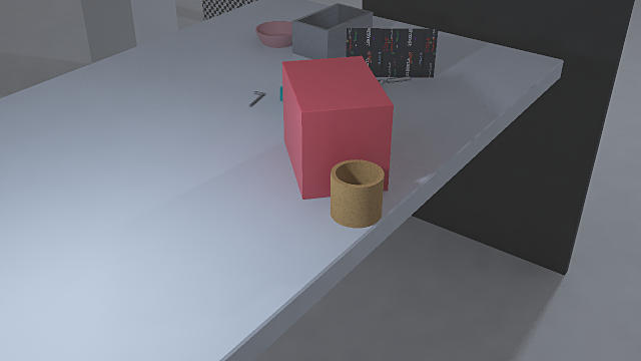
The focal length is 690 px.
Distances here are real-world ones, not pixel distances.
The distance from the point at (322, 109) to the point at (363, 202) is 9 cm.
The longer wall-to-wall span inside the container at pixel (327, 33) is 10 cm.
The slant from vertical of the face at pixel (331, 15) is 0°.
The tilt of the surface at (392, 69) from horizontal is 90°.
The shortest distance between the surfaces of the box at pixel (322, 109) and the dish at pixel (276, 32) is 28 cm.
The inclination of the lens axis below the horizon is 32°.
